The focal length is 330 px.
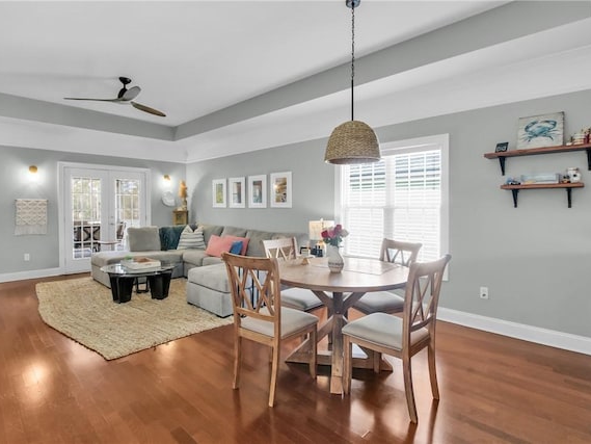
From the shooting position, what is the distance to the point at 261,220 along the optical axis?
6149mm

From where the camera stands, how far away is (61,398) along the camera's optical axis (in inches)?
88.1

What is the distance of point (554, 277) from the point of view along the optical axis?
3.22m

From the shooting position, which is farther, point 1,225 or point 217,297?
point 1,225

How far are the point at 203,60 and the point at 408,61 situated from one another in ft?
7.34

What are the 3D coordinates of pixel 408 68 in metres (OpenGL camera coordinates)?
(1.12, 1.53, -3.37)

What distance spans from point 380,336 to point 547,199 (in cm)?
233

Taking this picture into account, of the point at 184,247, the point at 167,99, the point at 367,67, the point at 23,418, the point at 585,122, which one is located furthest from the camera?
the point at 184,247

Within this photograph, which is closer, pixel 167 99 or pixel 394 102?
pixel 394 102

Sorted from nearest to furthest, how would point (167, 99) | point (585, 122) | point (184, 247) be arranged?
point (585, 122), point (167, 99), point (184, 247)

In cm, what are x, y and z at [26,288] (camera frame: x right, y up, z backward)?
(-426, -105, -518)

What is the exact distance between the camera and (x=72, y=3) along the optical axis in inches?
107

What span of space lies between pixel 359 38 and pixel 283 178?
268cm

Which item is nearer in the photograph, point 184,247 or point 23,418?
point 23,418

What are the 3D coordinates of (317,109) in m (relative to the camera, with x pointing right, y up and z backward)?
(0.30, 1.57, -4.69)

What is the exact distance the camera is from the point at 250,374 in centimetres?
262

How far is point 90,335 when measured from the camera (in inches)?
130

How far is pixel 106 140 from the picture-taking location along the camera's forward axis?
6.58 metres

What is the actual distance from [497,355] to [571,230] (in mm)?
1333

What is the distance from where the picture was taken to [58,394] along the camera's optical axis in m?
2.29

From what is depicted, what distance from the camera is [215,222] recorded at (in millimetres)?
7166

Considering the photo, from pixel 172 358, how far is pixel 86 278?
3993 millimetres

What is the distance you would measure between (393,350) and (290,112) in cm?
365
